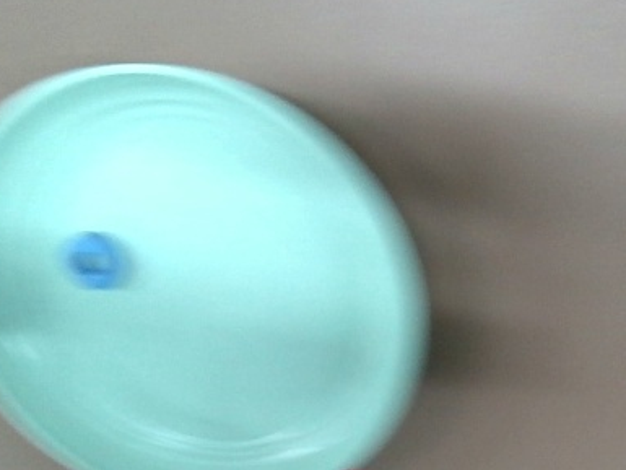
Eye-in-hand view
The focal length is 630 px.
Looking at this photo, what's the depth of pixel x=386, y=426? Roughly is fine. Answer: 29 centimetres.
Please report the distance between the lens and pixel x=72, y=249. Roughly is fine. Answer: 29 centimetres.
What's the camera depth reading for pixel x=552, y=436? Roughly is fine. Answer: 27 centimetres.
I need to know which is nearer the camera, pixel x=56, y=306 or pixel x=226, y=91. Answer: Pixel x=226, y=91.
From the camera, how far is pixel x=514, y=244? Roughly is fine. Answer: 25 centimetres.
